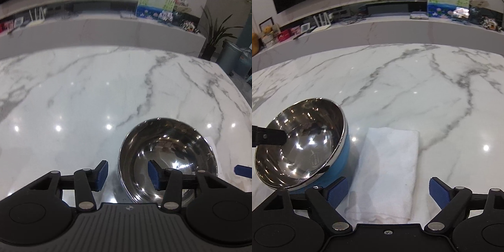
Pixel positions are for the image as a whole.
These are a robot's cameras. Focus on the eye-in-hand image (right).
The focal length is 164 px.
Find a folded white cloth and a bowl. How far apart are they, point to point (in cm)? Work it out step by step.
Folded white cloth: at (388, 170), depth ≈ 20.4 cm
Bowl: at (302, 144), depth ≈ 20.3 cm
Offset in the image plane ≈ 12.2 cm
Depth offset = 20.4 − 20.3 = 0.1 cm
Distance = √(offset in the image plane² + depth offset²) = √(12.2² + 0.1²) = 12.2 cm
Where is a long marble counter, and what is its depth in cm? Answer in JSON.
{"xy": [389, 31], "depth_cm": 119.6}
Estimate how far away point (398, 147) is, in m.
0.230
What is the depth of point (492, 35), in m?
0.999
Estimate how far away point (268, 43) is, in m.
1.390
